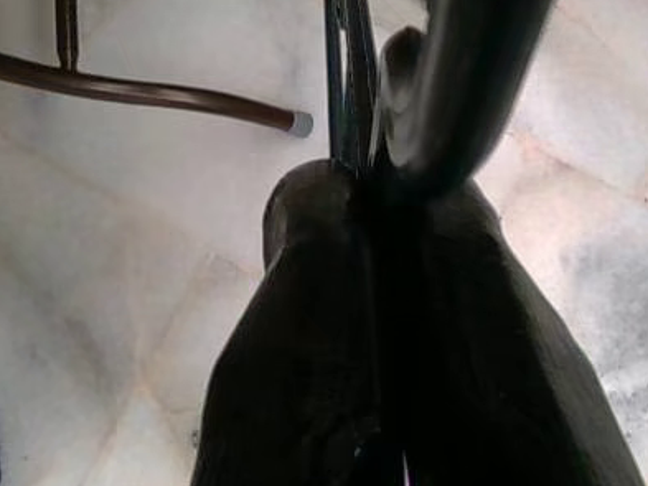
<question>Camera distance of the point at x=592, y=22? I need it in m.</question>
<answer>Roughly 0.688 m from the viewpoint.</answer>
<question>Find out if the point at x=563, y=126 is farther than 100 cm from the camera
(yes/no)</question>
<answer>No.</answer>
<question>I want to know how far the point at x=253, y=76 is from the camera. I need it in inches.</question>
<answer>Its depth is about 26.7 in.</answer>
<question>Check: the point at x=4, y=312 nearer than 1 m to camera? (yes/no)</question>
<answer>Yes.</answer>
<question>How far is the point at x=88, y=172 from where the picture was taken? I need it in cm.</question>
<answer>I'd estimate 67.0 cm.</answer>
